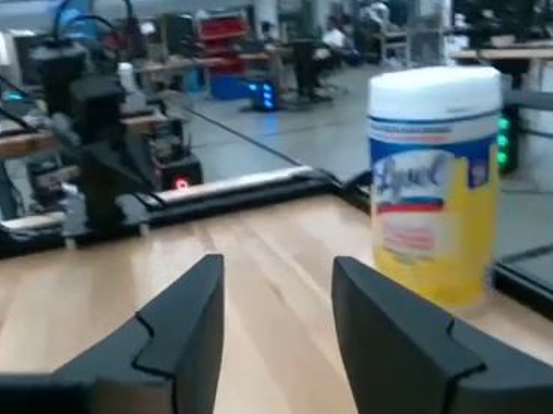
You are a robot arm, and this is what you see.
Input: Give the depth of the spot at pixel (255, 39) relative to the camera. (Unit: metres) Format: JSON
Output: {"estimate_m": 5.63}
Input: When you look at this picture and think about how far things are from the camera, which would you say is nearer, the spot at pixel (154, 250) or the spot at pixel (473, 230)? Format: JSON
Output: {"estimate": "spot at pixel (473, 230)"}
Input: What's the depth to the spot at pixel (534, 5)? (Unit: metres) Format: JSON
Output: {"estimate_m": 3.49}
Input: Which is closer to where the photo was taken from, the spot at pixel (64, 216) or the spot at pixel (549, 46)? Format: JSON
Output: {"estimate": "spot at pixel (64, 216)"}
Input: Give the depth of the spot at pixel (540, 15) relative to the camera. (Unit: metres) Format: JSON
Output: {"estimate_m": 3.52}
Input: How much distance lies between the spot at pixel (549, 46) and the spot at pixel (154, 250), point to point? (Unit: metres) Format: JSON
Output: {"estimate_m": 3.35}
